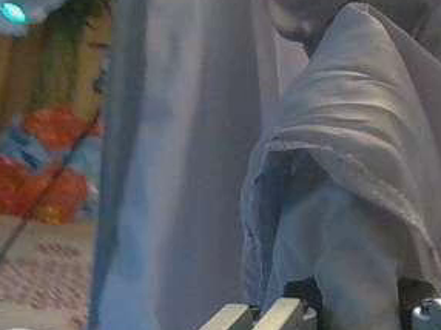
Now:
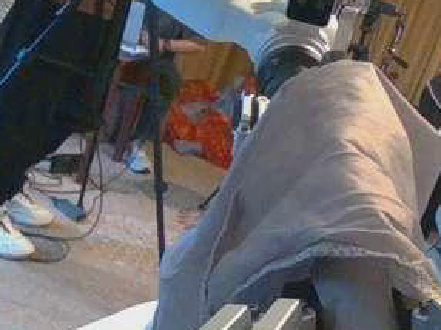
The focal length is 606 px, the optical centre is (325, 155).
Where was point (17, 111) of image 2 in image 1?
out of view
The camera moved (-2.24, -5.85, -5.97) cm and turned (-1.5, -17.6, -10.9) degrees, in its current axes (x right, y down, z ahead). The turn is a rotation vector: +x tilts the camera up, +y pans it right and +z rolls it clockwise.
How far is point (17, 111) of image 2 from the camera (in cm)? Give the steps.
Same point in image 1: out of view, so can't triangulate
Depth ≈ 174.2 cm
